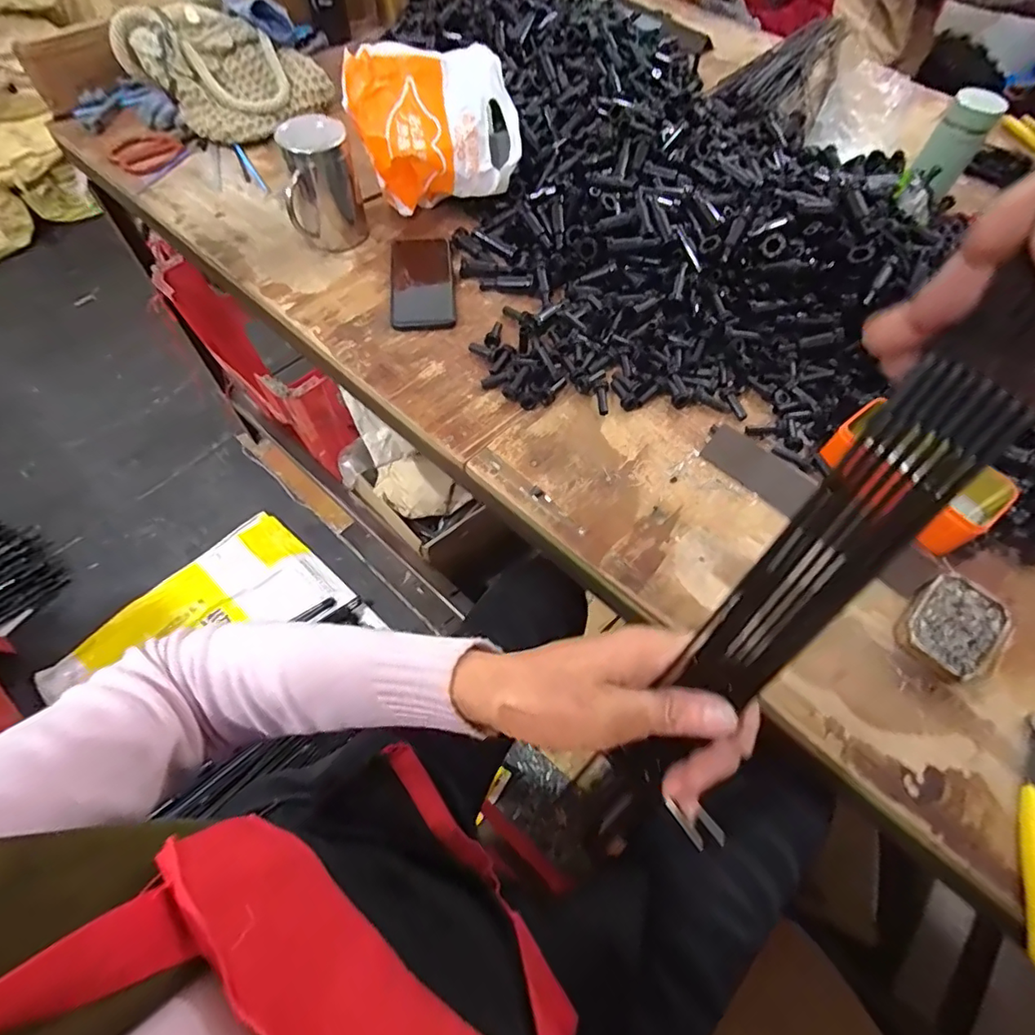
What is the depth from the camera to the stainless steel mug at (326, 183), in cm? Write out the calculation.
Edges: (303, 114), (336, 253)
Actual size across the line of sight ≈ 17.2 cm
Apparent size = √((336 − 303)² + (253 − 114)²) = 143 px
Focal length ≈ 530 px
Depth = focal length × actual size / apparent size = 530 × 17.2 / 143 = 63.7 cm
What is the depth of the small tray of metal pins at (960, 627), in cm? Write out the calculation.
Edges: (913, 596), (997, 659)
Actual size across the line of sight ≈ 8.7 cm
Apparent size = √((997 − 913)² + (659 − 596)²) = 105 px
Depth = focal length × actual size / apparent size = 530 × 8.7 / 105 = 43.9 cm
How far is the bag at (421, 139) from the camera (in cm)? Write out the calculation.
Edges: (347, 115), (518, 116)
Actual size across the line of sight ≈ 21.3 cm
Apparent size = √((518 − 347)² + (116 − 115)²) = 171 px
Depth = focal length × actual size / apparent size = 530 × 21.3 / 171 = 66.0 cm
